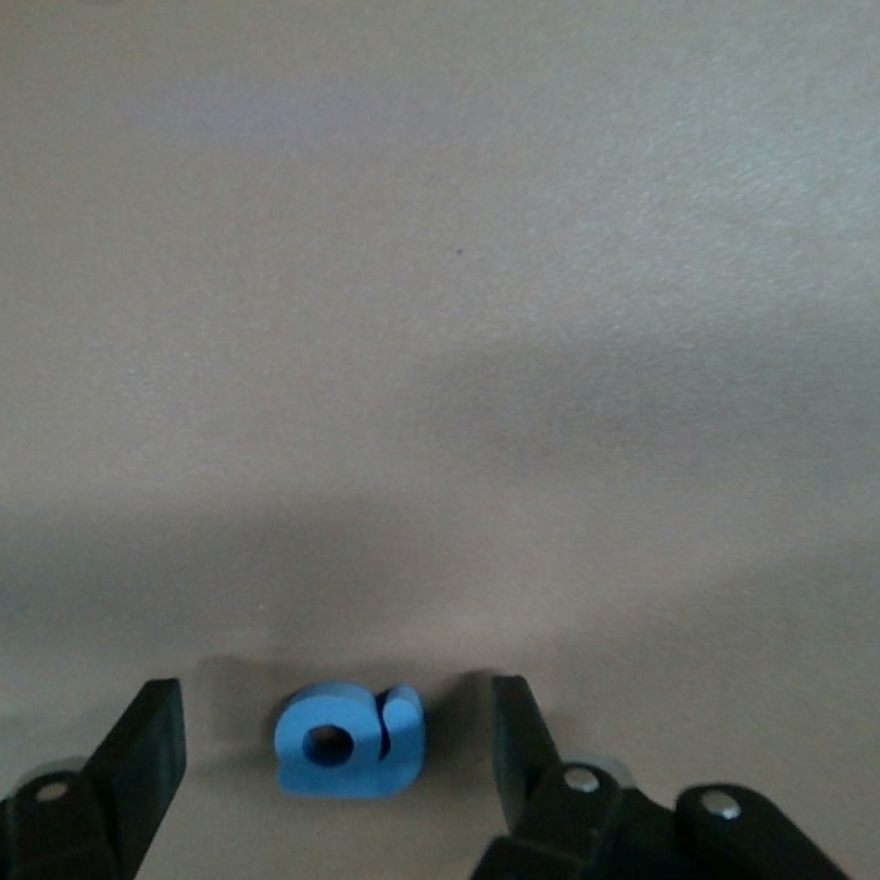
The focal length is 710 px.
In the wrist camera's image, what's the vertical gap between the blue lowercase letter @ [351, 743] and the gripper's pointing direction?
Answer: Down by 0.009 m.
